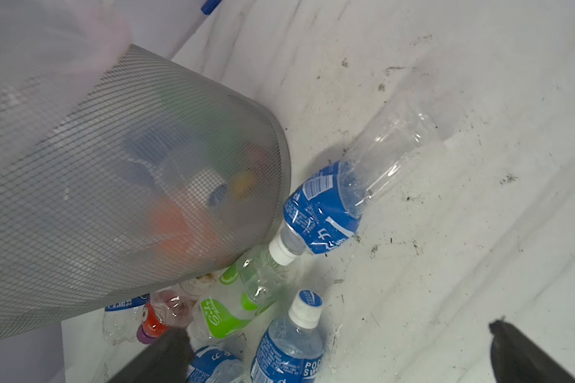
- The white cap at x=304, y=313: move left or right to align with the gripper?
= right
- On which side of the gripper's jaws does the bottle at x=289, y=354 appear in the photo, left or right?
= left
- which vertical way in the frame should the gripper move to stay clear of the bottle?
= up
